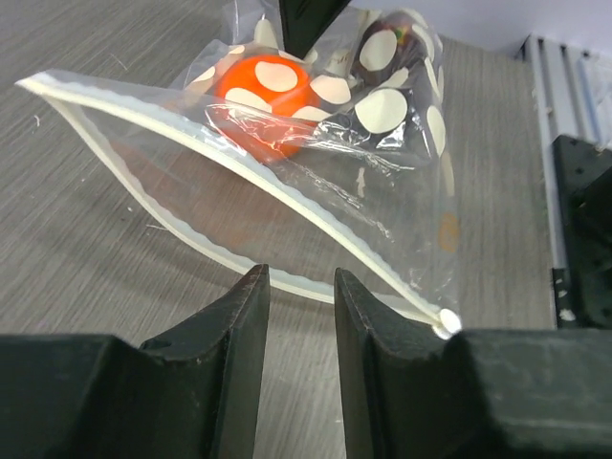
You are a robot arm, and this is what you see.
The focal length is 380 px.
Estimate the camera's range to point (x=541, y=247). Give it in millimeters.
Approximately 283 mm.
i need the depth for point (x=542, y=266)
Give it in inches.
Approximately 10.7 in.
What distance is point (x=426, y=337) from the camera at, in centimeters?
Approximately 8.0 cm.
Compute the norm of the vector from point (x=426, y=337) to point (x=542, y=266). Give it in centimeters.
Approximately 24.2 cm.
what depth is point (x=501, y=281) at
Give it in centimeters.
Approximately 25.9 cm.
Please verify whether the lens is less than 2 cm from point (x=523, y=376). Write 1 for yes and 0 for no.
0
